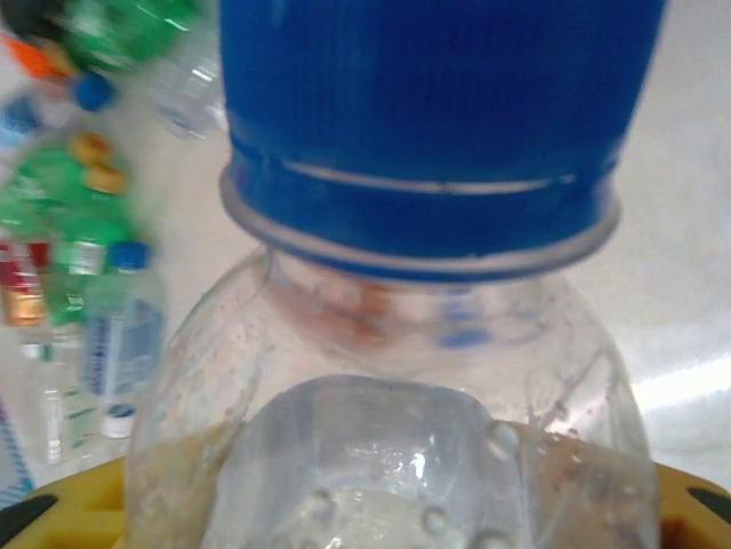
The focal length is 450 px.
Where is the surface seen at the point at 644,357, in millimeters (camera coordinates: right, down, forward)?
(171, 49, 267)

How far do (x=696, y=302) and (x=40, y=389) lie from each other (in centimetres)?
57.7

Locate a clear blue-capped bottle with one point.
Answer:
[423,379]

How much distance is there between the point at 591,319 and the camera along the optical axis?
0.905 feet

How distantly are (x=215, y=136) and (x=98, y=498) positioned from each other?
0.36 meters

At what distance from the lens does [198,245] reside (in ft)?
1.34

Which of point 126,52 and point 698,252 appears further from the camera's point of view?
point 126,52

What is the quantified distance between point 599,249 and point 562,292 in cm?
3.3

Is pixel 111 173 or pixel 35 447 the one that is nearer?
pixel 111 173

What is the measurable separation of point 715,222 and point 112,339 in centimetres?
45.0

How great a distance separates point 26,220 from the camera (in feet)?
1.45

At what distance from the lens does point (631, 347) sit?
26.9 cm

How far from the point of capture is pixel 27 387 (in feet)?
1.87

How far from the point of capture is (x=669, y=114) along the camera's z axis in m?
0.24

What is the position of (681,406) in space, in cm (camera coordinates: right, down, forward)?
(18.9, 7.7, 26.2)

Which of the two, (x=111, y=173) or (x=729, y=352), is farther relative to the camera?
(x=111, y=173)

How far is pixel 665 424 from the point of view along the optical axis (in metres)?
0.27

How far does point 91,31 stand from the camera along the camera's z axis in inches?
13.60
